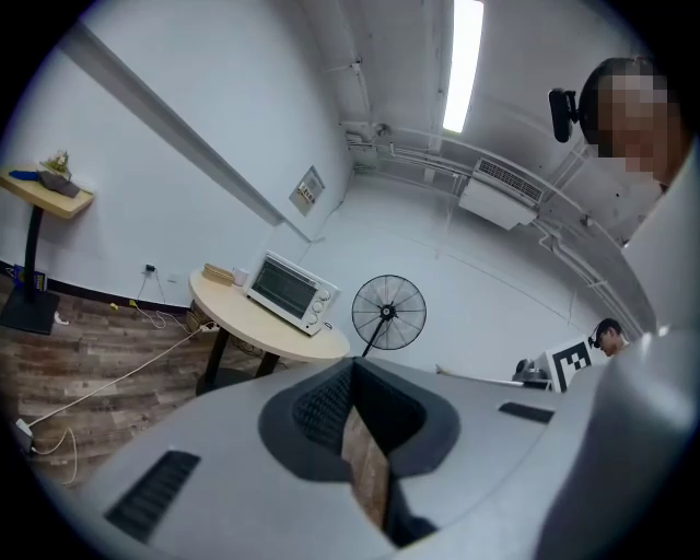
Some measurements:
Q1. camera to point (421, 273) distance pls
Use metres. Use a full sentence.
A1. Looking through the camera, point (421, 273) is about 2.09 meters away.

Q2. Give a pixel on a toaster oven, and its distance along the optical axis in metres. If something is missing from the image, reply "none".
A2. (290, 292), 0.76 meters

